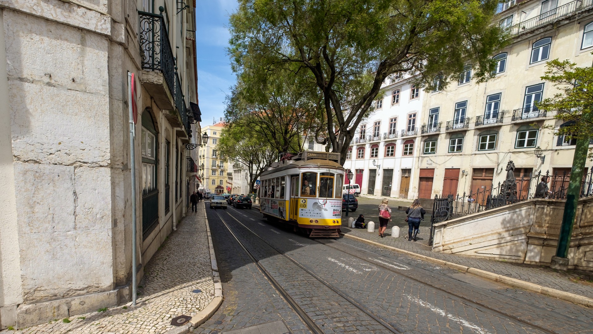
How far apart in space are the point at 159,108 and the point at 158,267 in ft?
13.6

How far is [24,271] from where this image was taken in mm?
3389

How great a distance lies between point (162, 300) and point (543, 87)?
91.9 ft

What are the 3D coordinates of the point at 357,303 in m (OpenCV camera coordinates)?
(1.10, 2.46, 4.59)

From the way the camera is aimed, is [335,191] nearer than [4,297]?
No

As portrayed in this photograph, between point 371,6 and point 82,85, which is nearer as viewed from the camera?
point 82,85

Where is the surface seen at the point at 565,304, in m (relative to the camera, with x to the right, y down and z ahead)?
(5.46, 2.77, 5.16)

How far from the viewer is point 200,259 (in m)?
6.87

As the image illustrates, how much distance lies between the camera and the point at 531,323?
425 cm

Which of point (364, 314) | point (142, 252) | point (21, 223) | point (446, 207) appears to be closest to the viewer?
point (21, 223)

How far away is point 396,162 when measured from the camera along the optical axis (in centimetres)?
3284

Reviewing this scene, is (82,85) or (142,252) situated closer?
(82,85)

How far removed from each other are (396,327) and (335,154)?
8.17 metres

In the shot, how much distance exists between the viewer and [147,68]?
540 cm

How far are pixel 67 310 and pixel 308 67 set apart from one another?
13.1 meters

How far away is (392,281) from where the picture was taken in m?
5.82

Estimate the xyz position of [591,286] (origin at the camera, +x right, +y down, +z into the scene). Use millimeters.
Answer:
(6811, 2745, 5871)

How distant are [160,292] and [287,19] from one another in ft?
37.5

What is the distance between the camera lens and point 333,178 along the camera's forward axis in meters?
10.6

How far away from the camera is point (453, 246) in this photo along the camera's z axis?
28.6 feet

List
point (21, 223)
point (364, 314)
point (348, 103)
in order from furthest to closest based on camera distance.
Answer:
point (348, 103), point (364, 314), point (21, 223)

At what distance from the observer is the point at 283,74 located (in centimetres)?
1628

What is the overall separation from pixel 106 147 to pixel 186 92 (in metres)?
13.8
